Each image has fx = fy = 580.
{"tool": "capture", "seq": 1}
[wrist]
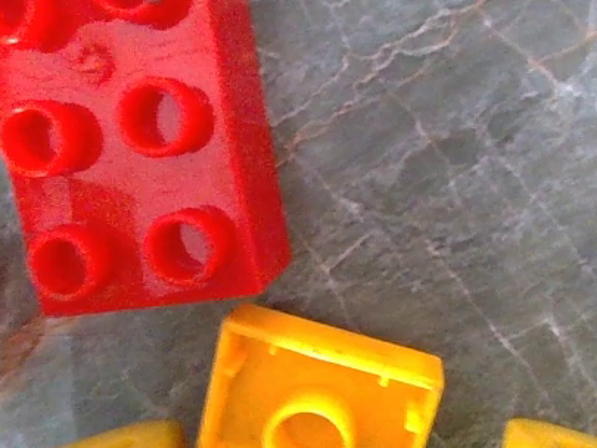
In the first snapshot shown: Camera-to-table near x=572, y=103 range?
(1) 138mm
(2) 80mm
2
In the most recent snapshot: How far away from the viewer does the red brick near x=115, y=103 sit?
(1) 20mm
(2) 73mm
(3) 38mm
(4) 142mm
2
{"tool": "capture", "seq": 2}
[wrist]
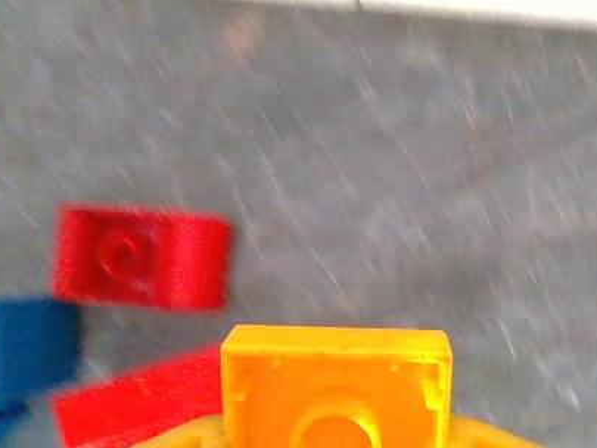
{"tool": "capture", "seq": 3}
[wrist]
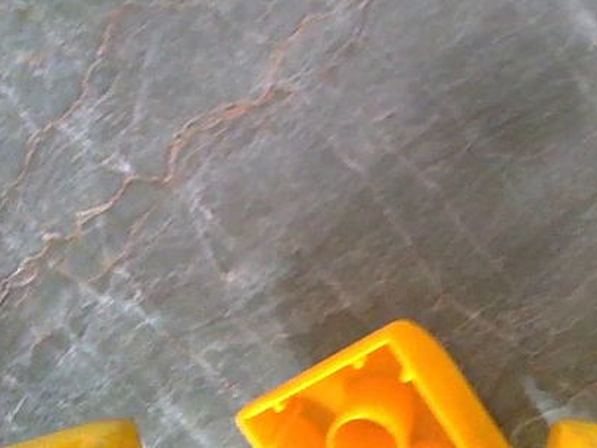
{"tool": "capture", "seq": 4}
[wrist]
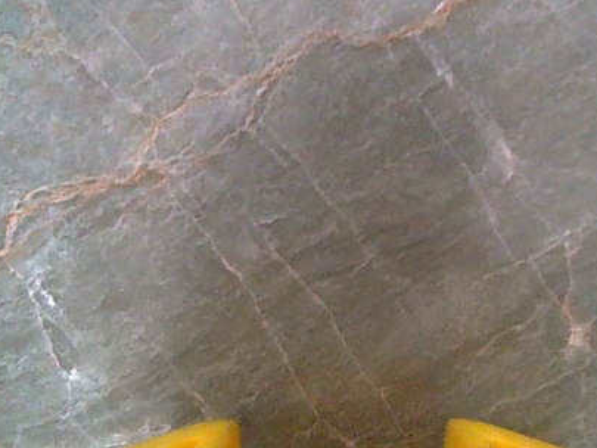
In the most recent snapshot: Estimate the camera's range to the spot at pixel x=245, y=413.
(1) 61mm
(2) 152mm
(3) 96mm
3
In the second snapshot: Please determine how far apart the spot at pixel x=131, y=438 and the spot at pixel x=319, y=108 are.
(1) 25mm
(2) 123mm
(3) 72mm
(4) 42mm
2
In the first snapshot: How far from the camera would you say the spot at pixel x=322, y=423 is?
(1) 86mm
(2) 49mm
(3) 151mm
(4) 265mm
1
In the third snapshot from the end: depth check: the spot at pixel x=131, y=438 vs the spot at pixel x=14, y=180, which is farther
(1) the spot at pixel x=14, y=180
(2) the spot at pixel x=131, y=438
1
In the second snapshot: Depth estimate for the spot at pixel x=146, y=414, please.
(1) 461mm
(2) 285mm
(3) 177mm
3
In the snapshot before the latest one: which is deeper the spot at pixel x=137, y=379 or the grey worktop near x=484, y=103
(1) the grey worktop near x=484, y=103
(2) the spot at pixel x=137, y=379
2
